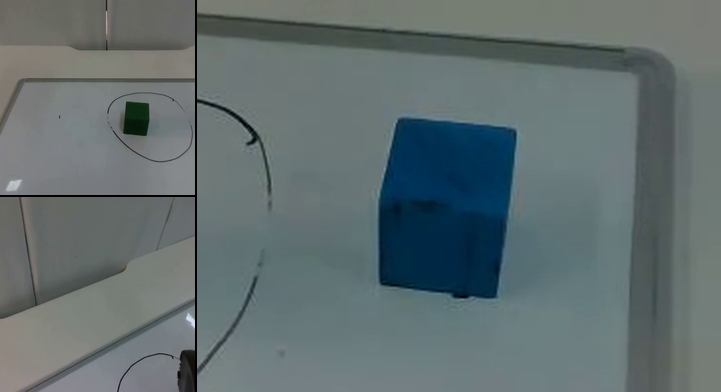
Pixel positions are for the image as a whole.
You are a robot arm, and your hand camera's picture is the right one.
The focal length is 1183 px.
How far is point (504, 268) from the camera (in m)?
0.499
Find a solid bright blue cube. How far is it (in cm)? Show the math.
Location: (451, 207)
Endpoints: (431, 292), (455, 124)
Apparent span = √((455 - 431)² + (292 - 124)²) = 170 px
Actual span ≈ 6.9 cm
Distance from the camera = focal length × actual span / apparent span = 1183 × 6.9 / 170 = 48.0 cm
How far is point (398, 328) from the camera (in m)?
0.479
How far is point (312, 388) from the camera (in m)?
0.460
